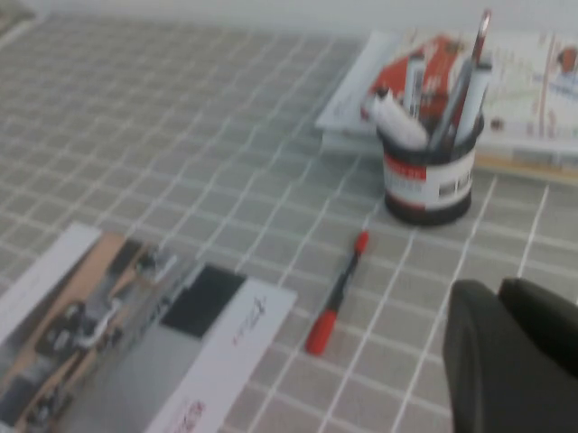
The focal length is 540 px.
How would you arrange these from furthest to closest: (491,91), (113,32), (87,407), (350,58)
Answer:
1. (113,32)
2. (350,58)
3. (491,91)
4. (87,407)

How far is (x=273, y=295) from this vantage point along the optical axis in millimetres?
506

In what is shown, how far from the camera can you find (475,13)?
718 mm

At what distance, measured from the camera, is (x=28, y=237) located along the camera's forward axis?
24.93 inches

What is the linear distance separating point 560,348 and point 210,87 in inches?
30.20

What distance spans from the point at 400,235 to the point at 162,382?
0.845 feet

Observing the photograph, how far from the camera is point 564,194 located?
0.530 meters

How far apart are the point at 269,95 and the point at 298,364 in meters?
0.425

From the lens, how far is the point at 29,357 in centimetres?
50.7

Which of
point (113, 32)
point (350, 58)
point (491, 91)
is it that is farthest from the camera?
point (113, 32)

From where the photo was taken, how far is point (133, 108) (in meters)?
0.802

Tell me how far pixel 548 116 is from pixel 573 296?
183 mm

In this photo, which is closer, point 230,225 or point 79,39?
point 230,225

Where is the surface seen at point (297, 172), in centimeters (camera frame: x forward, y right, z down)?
(62.7, 1.8, -5.7)

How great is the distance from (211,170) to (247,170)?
0.047m

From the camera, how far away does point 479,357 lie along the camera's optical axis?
80 mm

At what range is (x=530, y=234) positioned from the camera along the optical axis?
0.504 metres

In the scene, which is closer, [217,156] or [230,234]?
[230,234]

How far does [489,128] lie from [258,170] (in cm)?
25.6

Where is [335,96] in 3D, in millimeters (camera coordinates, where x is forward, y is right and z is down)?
(651, 64, -150)

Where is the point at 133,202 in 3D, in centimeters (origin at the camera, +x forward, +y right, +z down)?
(64.6, -17.5, -2.4)

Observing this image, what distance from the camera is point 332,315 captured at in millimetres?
470

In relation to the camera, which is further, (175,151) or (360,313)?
(175,151)
